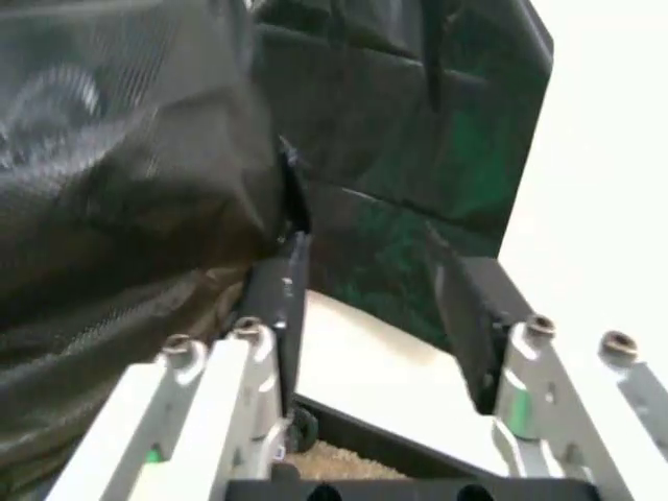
The real-world distance between the spot at <471, 65> and the spot at <346, 270> is approximately 8.4 inches.
The vector from the spot at <385, 333> to the spot at <351, 20> has a length of 11.6 inches.
The estimated depth of the spot at <351, 20> from the camera is 13.2 inches.
Measured in 3D, the distance from the spot at <478, 164> to the spot at <610, 171> is 5.7 inches.
Of the spot at <346, 270> and the spot at <506, 79>, the one in front from the camera's view is the spot at <506, 79>.
From the lens, the spot at <478, 164> is about 13.3 inches away.
The depth of the spot at <610, 171> is 13.8 inches.
From the look of it, the spot at <471, 65> is 12.5 inches from the camera.
